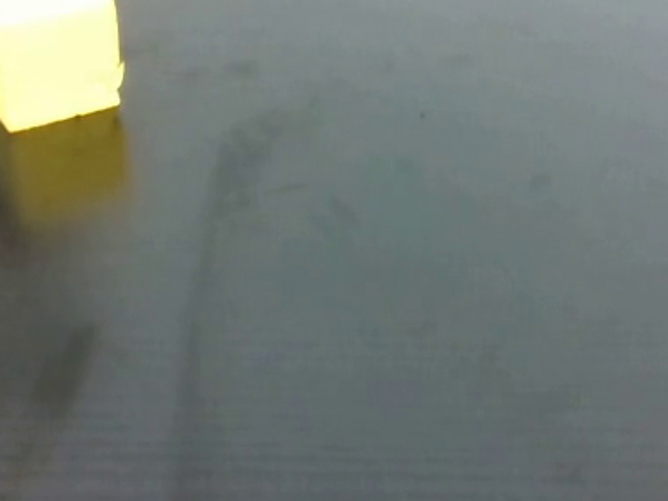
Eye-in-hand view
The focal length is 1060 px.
the spot at x=654, y=419/the spot at x=500, y=150 farther from lens: the spot at x=500, y=150
camera depth of the spot at x=34, y=428: 23 centimeters
the spot at x=246, y=211 camera range: 28 centimeters
the spot at x=257, y=2 z distance from camera: 36 centimeters
the spot at x=296, y=174 z distance from camera: 30 centimeters
camera-to-spot at x=651, y=118 distance: 33 centimeters
